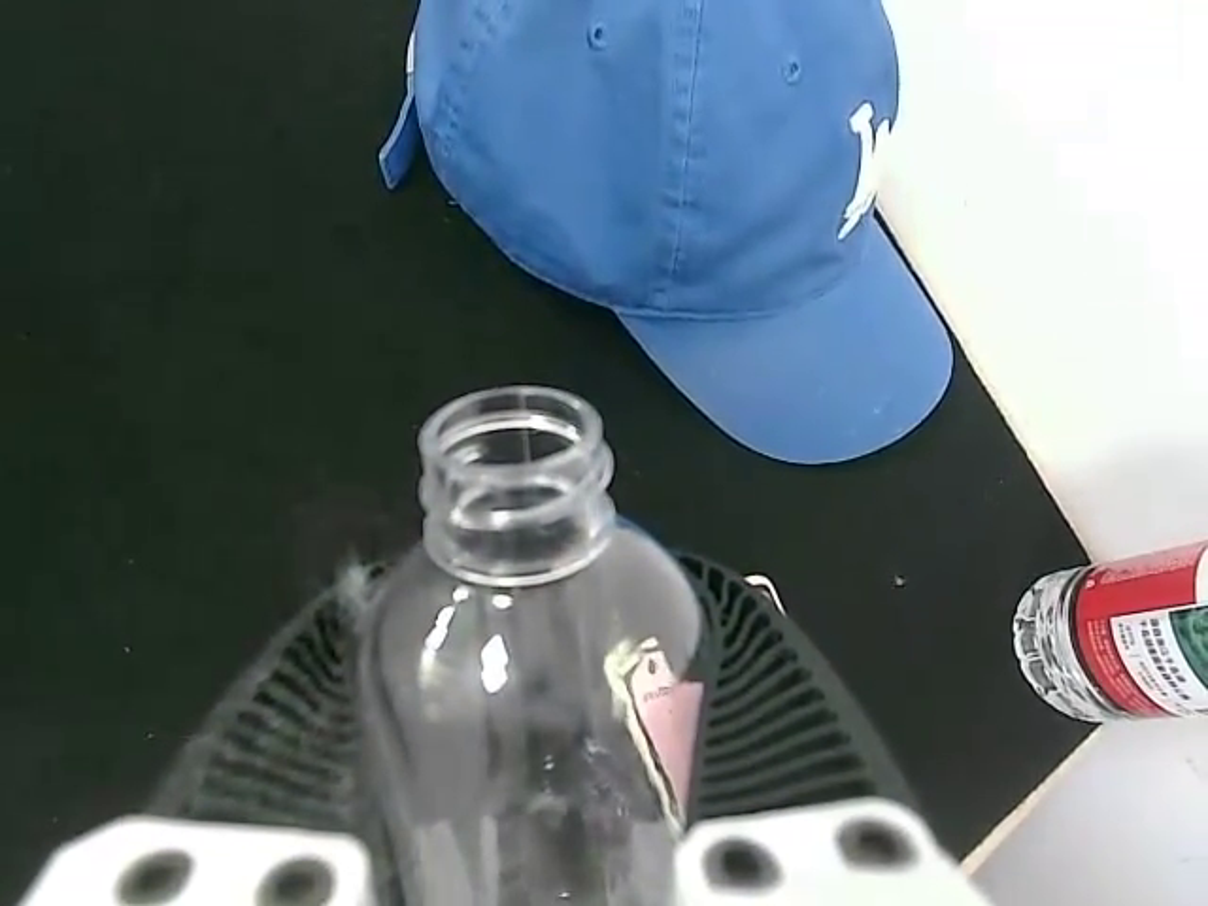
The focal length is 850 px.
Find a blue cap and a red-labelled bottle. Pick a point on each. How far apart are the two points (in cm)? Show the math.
Blue cap: pixel (678, 189), depth ≈ 27.6 cm
Red-labelled bottle: pixel (1112, 635), depth ≈ 30.6 cm
Difference across the image ≈ 21.8 cm
Depth difference = 30.6 - 27.6 = 3.0 cm
Straight-line distance = √(difference across the image² + depth difference²) = √(21.8² + 3.0²) = 22.0 cm
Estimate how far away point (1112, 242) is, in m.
0.35
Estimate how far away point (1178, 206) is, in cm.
32.3
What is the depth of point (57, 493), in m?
0.25
